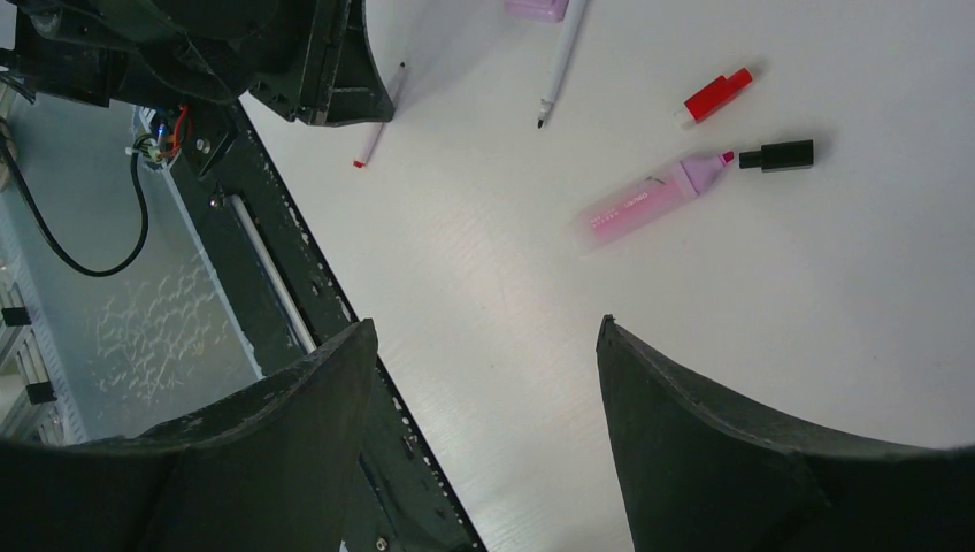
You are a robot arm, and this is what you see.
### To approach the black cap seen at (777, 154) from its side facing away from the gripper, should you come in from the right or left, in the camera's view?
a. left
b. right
b

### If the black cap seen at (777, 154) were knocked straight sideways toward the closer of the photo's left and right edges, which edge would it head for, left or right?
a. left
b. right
b

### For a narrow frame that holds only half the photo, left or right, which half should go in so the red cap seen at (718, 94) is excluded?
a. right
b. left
b

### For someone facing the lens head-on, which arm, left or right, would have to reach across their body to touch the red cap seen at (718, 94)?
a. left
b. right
b

